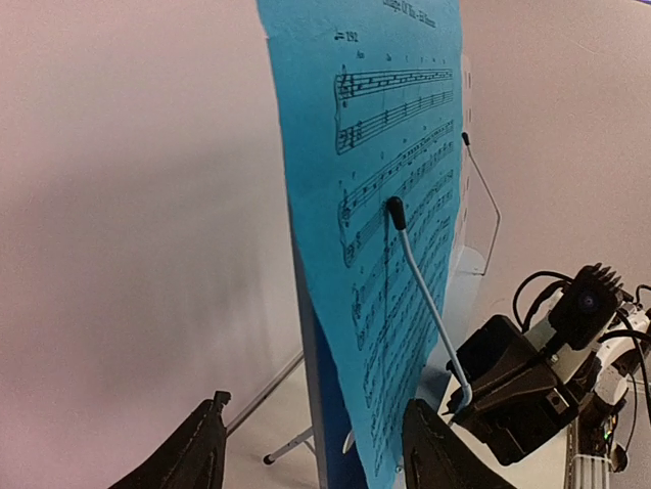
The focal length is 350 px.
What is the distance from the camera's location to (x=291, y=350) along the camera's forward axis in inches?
34.08

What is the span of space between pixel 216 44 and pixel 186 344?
1.562 ft

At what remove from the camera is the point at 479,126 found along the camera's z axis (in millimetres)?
684

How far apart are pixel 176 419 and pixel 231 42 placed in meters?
0.646

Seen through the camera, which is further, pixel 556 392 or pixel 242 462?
pixel 242 462

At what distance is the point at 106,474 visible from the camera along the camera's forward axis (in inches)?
15.62

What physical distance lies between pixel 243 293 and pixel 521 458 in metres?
0.547

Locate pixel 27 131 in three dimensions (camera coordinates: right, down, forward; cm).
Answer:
(-30.2, -11.4, 24.8)

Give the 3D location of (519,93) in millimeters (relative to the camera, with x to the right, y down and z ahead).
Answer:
(415, -317, 612)

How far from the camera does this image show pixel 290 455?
2.020 ft

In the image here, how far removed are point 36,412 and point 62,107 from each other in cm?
36.9

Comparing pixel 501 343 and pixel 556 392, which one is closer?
pixel 556 392

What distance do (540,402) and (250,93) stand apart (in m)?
0.566

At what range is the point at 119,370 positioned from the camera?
0.414m

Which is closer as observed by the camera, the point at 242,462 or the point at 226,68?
the point at 226,68

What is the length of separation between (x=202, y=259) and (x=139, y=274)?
12.1 centimetres

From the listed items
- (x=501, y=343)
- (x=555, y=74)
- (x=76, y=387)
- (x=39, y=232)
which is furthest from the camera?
(x=555, y=74)

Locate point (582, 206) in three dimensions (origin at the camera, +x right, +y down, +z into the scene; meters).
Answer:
(0.576, -0.083, 0.630)

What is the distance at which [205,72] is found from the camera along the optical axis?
1.439ft

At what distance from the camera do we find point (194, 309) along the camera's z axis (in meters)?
0.534

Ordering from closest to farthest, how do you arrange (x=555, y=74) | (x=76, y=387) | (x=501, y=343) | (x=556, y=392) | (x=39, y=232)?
(x=556, y=392) → (x=501, y=343) → (x=39, y=232) → (x=76, y=387) → (x=555, y=74)

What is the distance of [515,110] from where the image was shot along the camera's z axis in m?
0.632

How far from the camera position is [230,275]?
0.600 meters
